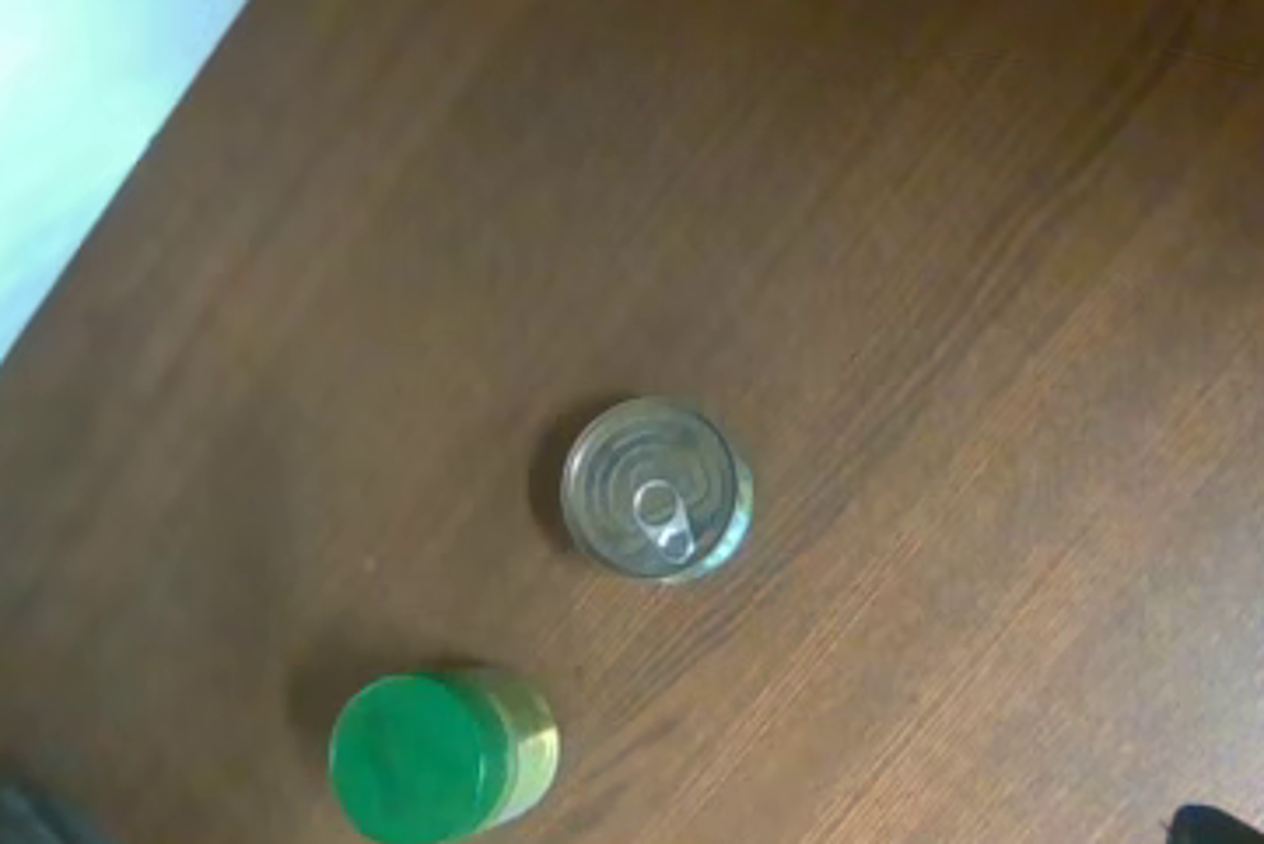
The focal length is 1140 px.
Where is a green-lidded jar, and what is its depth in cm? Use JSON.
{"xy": [449, 740], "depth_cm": 42.2}
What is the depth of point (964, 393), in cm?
46.0
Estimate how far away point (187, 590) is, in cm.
57.2
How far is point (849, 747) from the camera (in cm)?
45.6
